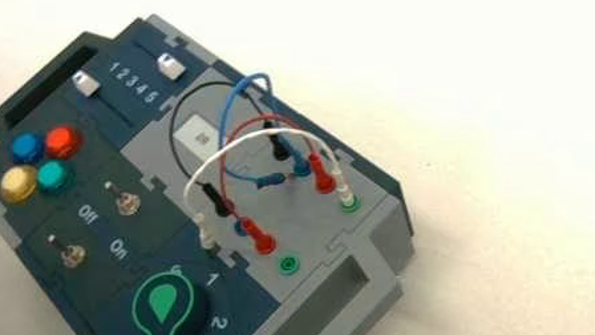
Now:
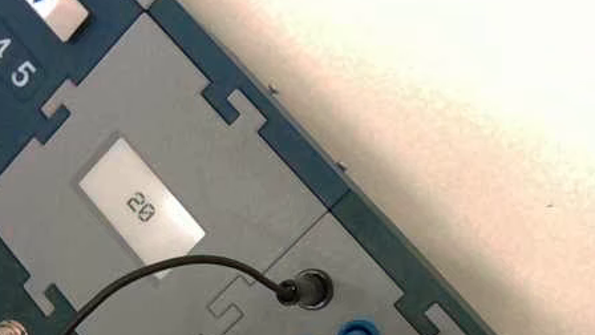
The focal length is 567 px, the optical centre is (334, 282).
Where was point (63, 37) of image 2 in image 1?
[172, 78]
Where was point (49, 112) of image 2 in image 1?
[161, 109]
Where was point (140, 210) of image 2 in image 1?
[202, 140]
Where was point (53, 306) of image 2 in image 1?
[154, 186]
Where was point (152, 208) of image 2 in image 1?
[208, 138]
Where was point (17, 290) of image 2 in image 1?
[136, 182]
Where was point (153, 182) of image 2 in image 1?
[210, 128]
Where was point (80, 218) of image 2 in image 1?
[172, 147]
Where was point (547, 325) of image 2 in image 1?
[424, 215]
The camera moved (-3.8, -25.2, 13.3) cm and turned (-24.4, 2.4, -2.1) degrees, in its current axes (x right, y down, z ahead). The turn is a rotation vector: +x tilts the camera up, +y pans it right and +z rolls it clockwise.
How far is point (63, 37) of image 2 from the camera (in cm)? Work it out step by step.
Same point in image 1: (172, 78)
Lens distortion: small
Corrected for the turn = (172, 78) rotated by (24.4, -2.4, 2.1) degrees = (105, -286)
Disparity in y = -286 - 37 = -323 px
Pixels from centre = -286 - 282 = -568 px
Depth = (focal length * move down - pixels from centre * move ahead) / disparity = (567 * (-25.2) - (-568) * 13.3) / (-323) = (-14288.4 - (-7554.4)) / (-323) = -6734 / (-323) = 20.8 cm
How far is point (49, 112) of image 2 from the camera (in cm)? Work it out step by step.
Same point in image 1: (161, 109)
Lens distortion: small
Corrected for the turn = (161, 109) rotated by (24.4, -2.4, 2.1) degrees = (95, -233)
Disparity in y = -233 - 112 = -345 px
Pixels from centre = -233 - 282 = -515 px
Depth = (focal length * move down - pixels from centre * move ahead) / disparity = (567 * (-25.2) - (-515) * 13.3) / (-345) = (-14288.4 - (-6849.5)) / (-345) = -7438.9 / (-345) = 21.6 cm
